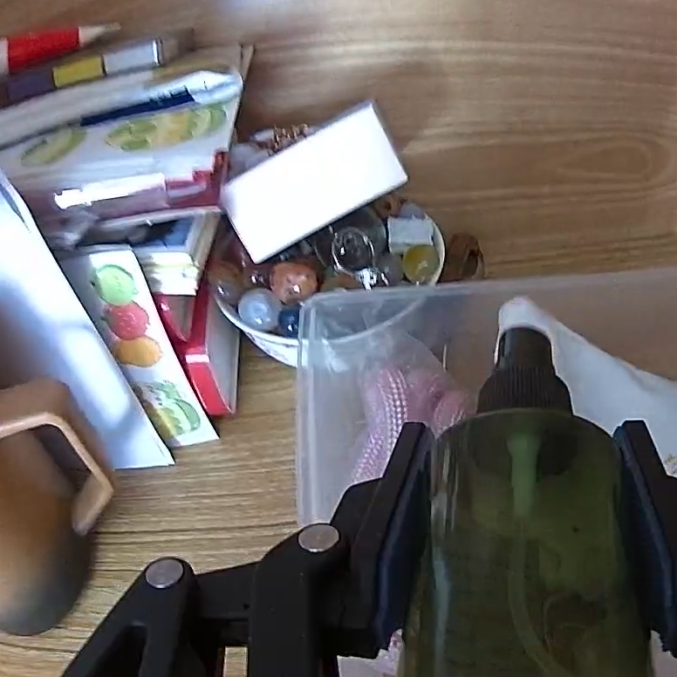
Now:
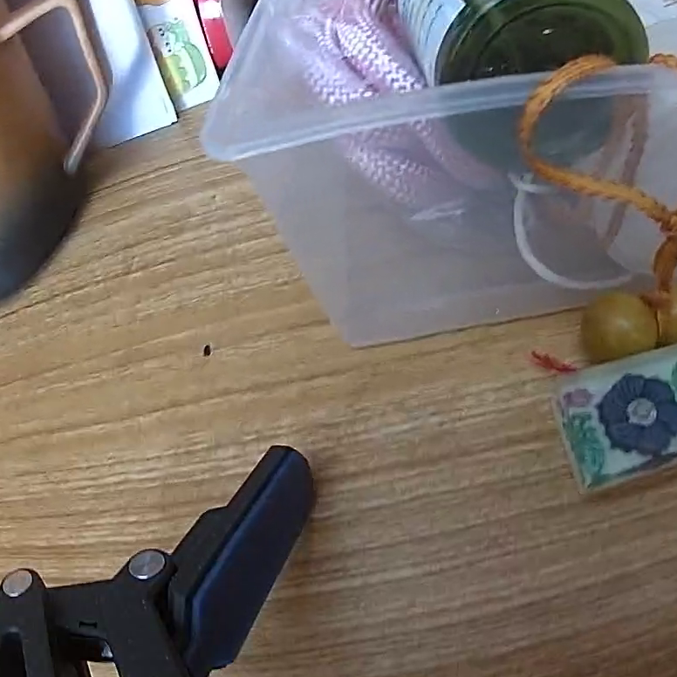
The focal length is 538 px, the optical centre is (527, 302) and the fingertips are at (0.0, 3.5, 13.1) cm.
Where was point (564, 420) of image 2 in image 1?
out of view
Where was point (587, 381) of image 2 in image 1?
out of view
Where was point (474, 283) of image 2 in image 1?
out of view
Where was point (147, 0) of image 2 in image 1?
[131, 360]
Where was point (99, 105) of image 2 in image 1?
[104, 493]
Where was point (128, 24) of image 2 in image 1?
[114, 387]
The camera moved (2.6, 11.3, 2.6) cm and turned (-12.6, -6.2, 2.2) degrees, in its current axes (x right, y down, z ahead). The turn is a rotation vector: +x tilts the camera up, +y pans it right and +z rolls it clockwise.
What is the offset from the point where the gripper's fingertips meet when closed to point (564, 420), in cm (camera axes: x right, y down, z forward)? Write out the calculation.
Same point in image 1: out of view, so can't triangulate
Depth ≈ 11.5 cm
Right of the camera = (x - centre x) · depth / focal length = (564 - 527) · 11.5 / 538 = 0.8 cm
Down from the camera = (y - centre y) · depth / focal length = (420 - 302) · 11.5 / 538 = 2.5 cm
From the fingertips = (right, down, depth) - fingertips = (0.8, 2.5, 11.5) - (0.0, 3.5, 13.1) = (0.8, -1.0, -1.6) cm
Between the fingers? maybe
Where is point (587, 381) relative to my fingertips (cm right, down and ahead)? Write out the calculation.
Same point in image 1: out of view, so can't triangulate
Depth ≈ 11.7 cm
Right of the camera = (x - centre x) · depth / focal length = (587 - 527) · 11.7 / 538 = 1.3 cm
Down from the camera = (y - centre y) · depth / focal length = (381 - 302) · 11.7 / 538 = 1.7 cm
From the fingertips = (right, down, depth) - fingertips = (1.3, 1.7, 11.7) - (0.0, 3.5, 13.1) = (1.3, -1.8, -1.4) cm
Between the fingers? no
